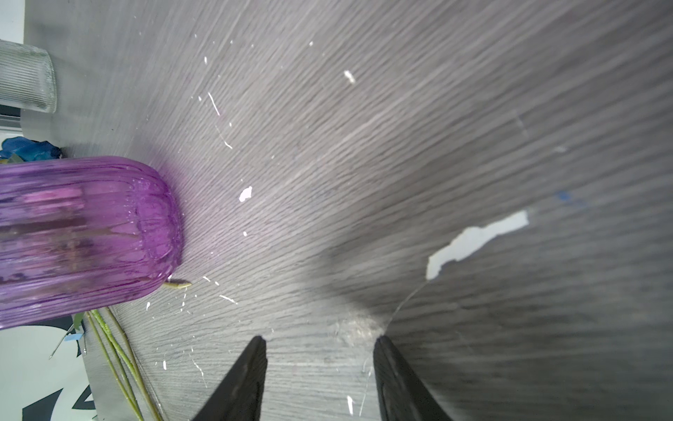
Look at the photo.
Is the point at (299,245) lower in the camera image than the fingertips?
no
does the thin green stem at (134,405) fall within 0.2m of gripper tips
no
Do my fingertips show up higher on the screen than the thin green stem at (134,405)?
yes
